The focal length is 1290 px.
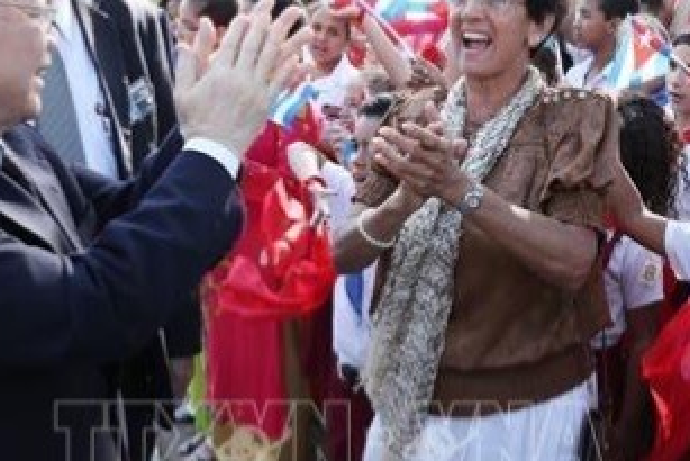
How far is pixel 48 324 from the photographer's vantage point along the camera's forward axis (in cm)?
178

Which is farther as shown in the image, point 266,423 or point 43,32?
point 266,423

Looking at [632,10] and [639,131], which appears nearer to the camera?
[639,131]

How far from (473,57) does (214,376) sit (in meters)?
2.82

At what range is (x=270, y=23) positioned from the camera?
6.51 feet

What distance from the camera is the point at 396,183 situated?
2920 millimetres

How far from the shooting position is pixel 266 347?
5.17 metres

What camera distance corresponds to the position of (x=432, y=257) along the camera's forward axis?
282cm

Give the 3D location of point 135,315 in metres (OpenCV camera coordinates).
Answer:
(-0.30, 0.12, 1.84)

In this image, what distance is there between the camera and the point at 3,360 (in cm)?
179

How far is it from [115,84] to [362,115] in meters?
1.29

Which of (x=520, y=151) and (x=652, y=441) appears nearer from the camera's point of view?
(x=520, y=151)

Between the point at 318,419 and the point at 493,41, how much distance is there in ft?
9.15

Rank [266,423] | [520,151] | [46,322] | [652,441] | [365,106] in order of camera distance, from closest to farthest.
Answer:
[46,322]
[520,151]
[652,441]
[365,106]
[266,423]

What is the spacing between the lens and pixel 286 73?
1.98 meters

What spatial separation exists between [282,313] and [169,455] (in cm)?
123

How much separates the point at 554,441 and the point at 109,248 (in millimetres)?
1358

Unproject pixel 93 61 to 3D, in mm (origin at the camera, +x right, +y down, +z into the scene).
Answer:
(-630, -421, 3194)

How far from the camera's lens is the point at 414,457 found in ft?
9.53

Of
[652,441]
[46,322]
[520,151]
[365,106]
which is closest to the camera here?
[46,322]

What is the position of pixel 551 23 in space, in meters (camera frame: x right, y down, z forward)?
(0.46, -0.46, 2.87)

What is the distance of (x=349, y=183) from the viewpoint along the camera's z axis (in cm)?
442

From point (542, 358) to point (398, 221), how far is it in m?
0.43
